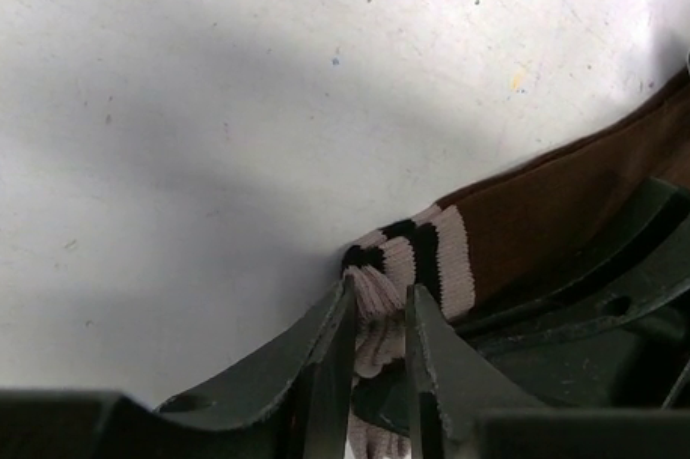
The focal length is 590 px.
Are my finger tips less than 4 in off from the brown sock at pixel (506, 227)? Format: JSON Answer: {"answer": true}
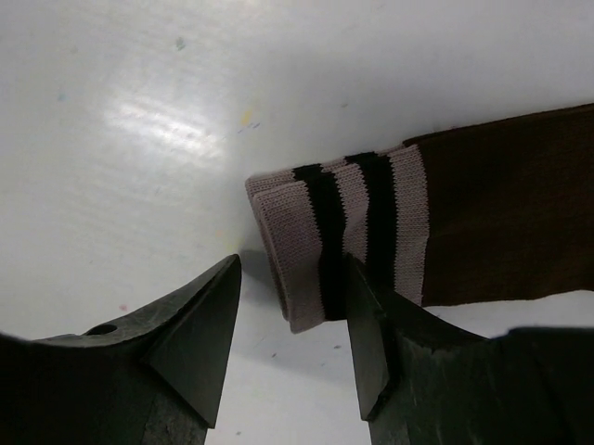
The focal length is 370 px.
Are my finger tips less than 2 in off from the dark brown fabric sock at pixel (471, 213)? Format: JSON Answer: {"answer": false}
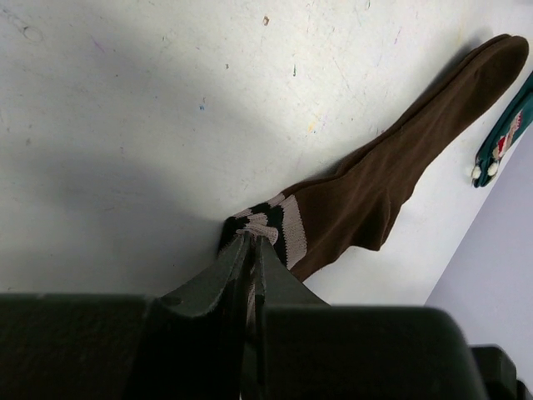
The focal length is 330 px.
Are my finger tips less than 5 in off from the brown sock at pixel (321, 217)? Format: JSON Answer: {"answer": true}
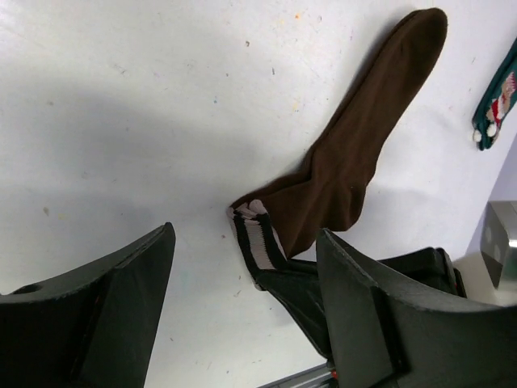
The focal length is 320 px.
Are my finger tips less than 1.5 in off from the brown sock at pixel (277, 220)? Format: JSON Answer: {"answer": false}
